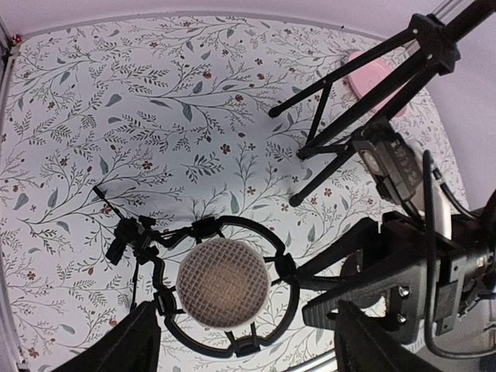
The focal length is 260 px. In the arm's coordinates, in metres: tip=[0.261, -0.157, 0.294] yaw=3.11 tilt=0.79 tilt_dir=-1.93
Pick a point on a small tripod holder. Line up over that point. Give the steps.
Small tripod holder: at (438, 38)
Where the gripper would land: (227, 303)
Gap right in the image ≈ 0.168 m
Gap up in the image ≈ 0.193 m
Image right, in the arm's axes = (cos(yaw), sin(yaw)) = (cos(3.11), sin(3.11)) = (-1.000, 0.032)
Image up, in the arm's axes = (-sin(yaw), cos(yaw)) = (-0.032, -1.000)
Move = gap right × image right + gap up × image up = 0.168 × (-1.000, 0.032) + 0.193 × (-0.032, -1.000) = (-0.174, -0.188) m
Target = tip + move = (0.261, -0.157) + (-0.174, -0.188) = (0.087, -0.345) m
Distance to move = √((-0.174)² + (-0.188)²) = 0.256 m
Lined up already (within 0.02 m)? 0.256 ≥ 0.02, so no
